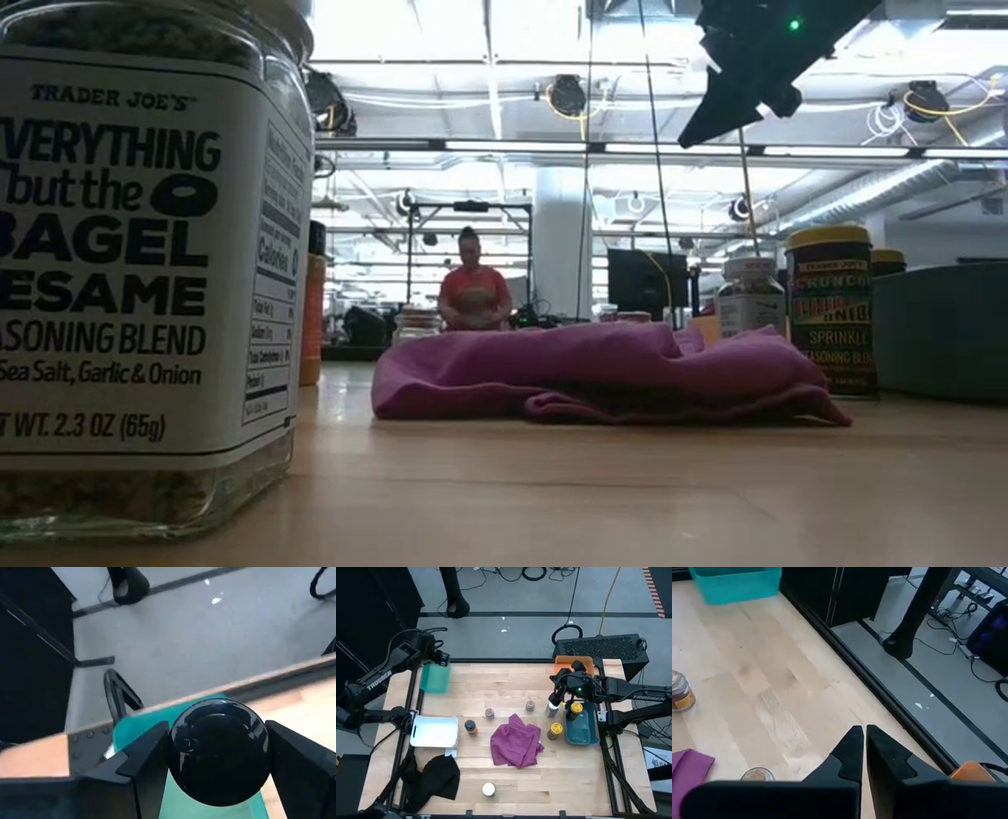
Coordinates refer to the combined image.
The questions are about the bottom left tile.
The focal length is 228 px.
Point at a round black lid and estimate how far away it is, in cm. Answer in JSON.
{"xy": [220, 735], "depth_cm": 9.0}
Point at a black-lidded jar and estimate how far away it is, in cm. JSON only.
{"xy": [220, 750], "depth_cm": 8.9}
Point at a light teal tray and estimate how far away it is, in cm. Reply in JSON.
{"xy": [143, 724], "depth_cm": 23.4}
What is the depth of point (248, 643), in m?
1.283
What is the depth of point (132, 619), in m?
1.443
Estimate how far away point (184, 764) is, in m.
0.090
